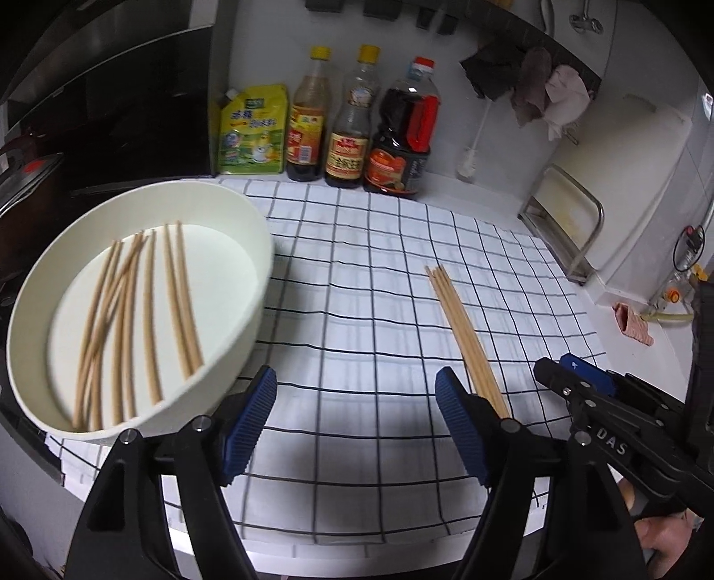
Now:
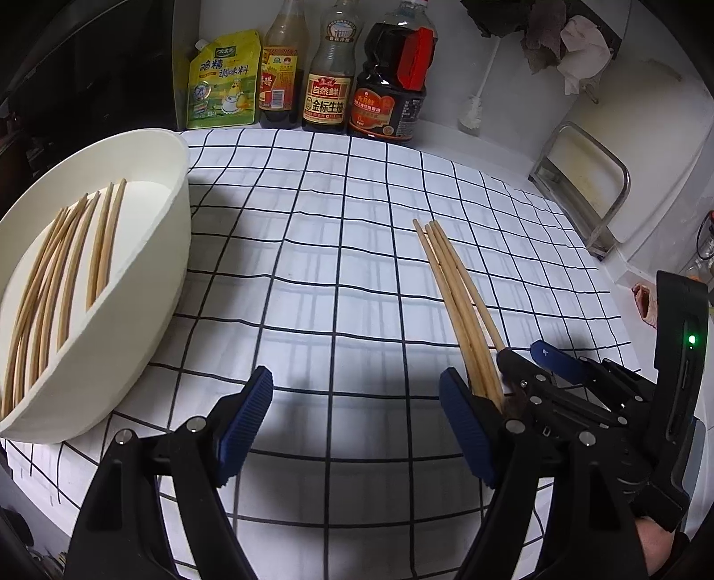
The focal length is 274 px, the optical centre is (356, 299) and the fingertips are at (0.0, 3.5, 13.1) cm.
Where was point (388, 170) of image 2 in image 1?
[401, 223]
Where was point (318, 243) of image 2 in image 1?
[355, 287]
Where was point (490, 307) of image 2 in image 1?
[482, 331]
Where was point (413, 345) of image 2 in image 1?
[429, 360]
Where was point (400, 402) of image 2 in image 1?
[423, 400]
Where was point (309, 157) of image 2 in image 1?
[337, 211]
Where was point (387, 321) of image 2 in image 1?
[410, 344]
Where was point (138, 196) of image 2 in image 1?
[199, 240]
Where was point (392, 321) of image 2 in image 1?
[413, 344]
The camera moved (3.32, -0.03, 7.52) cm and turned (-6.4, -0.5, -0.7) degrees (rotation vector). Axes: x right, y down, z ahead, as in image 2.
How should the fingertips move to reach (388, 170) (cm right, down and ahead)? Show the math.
Match in image 1: (401, 223)
Lens distortion: too large to triangulate
Depth ≈ 30.5 cm
Right of the camera ≈ 3.9 cm
Down from the camera ≈ -15.6 cm
From the fingertips = (right, down, depth) − fingertips = (3.9, -15.6, 30.5) − (0.0, 3.5, 13.1) = (3.9, -19.1, 17.4) cm
Is that point where the fingertips would close? no
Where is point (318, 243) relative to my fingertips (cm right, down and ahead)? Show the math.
Match in image 1: (355, 287)
Lens distortion: small
Corrected for the turn = (355, 287) rotated by (6.4, 0.5, 0.7) degrees = (358, 256)
Parallax in x = 358 − 318 = 40 px
Pixels from centre = 358 − 356 = 2 px
Depth = (focal length × move right − pixels from centre × move ahead) / parallax = (274 × 3.32 − 2 × 7.52) / 40 = (909.68 − 15.04) / 40 = 894.64 / 40 = 22.4 cm
Right of the camera = (x − centre x) × depth / focal length = (318 − 356) × 22.4 / 274 = -3.1 cm
Down from the camera = (y − centre y) × depth / focal length = (243 − 299) × 22.4 / 274 = -4.6 cm
From the fingertips = (right, down, depth) − fingertips = (-3.1, -4.6, 22.4) − (0.0, 3.5, 13.1) = (-3.1, -8.1, 9.3) cm
Is that point where the fingertips would close? no
